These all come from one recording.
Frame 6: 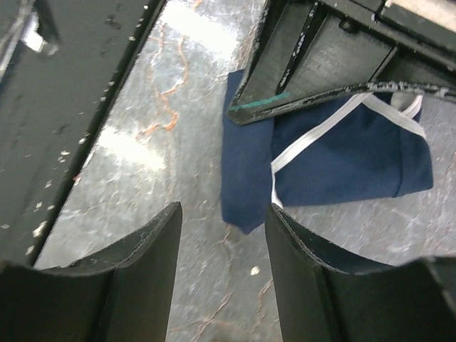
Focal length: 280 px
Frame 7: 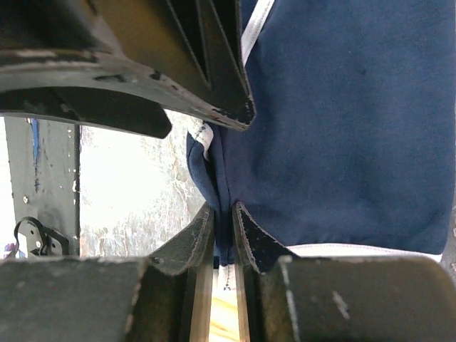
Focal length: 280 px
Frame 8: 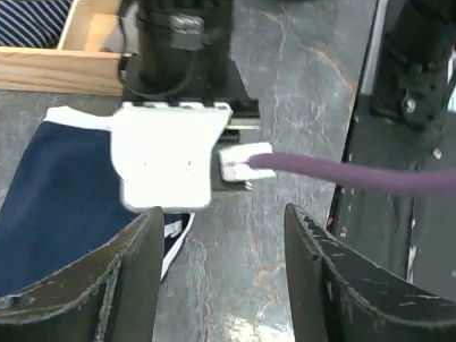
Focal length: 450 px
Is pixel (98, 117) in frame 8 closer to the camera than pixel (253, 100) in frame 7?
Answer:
no
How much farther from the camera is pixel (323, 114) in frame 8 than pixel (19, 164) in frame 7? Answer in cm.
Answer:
9.9 centimetres
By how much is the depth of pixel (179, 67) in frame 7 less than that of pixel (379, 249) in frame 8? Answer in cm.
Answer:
26.8 centimetres
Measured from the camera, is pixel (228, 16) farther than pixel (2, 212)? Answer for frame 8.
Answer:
no
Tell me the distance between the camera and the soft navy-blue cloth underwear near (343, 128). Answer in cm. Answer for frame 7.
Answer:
15.6 centimetres
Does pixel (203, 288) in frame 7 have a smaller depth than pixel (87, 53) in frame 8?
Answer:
yes
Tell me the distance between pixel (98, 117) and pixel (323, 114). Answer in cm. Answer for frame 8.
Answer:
20.6 centimetres
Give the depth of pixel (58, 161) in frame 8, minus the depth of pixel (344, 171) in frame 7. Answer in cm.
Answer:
19.6 centimetres
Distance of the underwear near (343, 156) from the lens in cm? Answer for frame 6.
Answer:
19.9 centimetres
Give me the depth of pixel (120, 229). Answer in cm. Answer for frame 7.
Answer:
27.6 centimetres
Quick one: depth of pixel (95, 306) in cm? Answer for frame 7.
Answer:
3.1 centimetres
